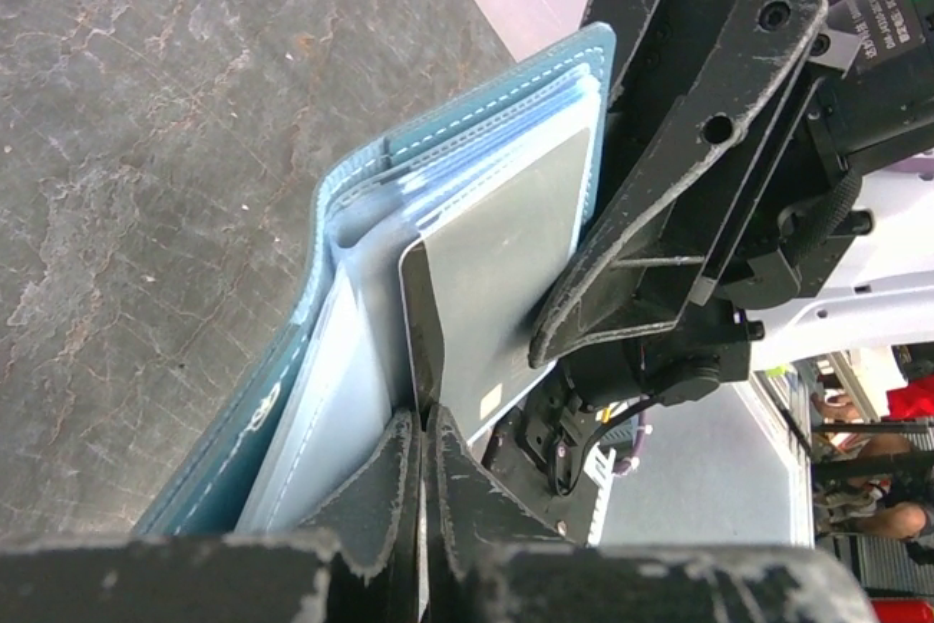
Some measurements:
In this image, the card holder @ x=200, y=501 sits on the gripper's left.
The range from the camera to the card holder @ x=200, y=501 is 9.8 cm.
